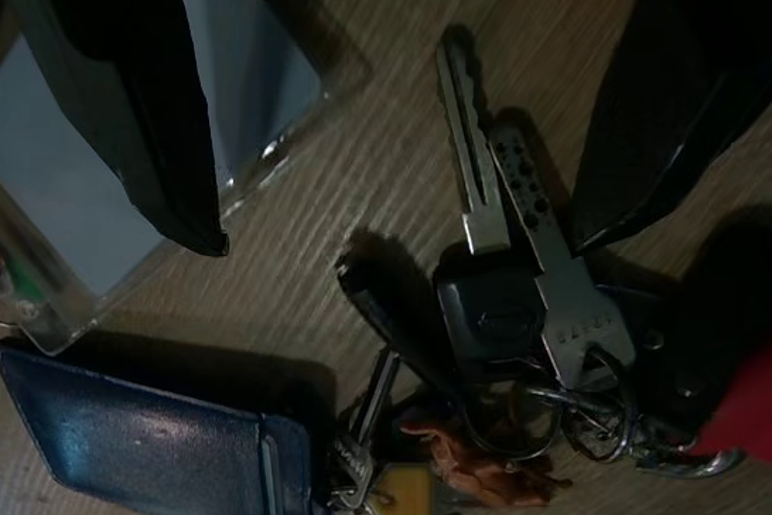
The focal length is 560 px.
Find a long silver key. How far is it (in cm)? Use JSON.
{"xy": [482, 215], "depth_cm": 12.4}
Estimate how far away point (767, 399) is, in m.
0.11
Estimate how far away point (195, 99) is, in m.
0.10
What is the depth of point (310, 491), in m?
0.17
